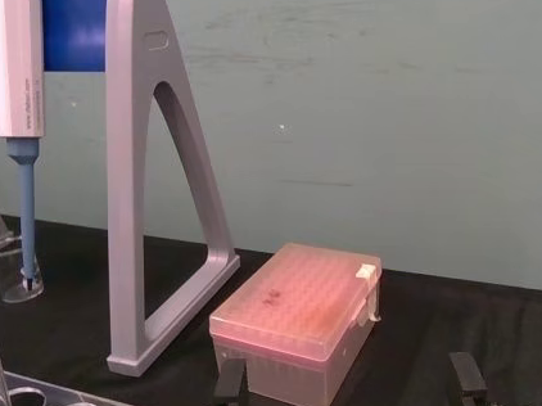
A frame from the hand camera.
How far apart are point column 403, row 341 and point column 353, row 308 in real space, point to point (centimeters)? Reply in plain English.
About 6.6 centimeters apart.
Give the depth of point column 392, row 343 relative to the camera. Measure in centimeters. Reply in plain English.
It's about 37.8 centimeters away.
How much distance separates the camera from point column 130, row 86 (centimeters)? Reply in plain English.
It's 33.4 centimeters away.
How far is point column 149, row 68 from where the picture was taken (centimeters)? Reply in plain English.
It's about 34.8 centimeters away.
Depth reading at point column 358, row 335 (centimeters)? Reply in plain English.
36.1 centimeters.
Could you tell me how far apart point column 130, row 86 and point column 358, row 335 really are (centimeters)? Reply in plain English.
The distance is about 23.1 centimeters.
